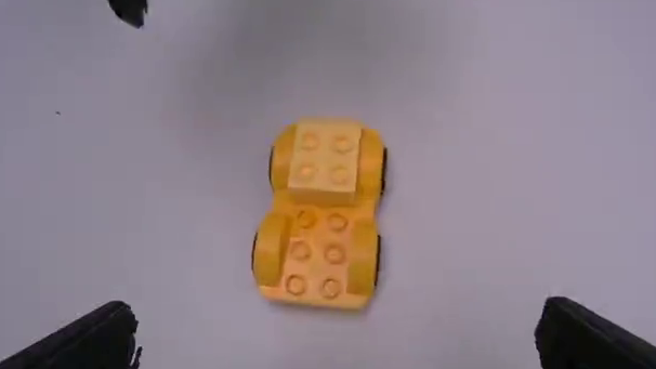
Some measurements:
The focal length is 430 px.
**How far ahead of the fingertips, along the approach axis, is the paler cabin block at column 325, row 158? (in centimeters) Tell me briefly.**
Approx. 11.4 cm.

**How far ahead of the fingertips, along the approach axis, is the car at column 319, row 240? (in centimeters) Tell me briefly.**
About 9.5 cm.

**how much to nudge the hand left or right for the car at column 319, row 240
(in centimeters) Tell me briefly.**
Around 0.9 cm left.

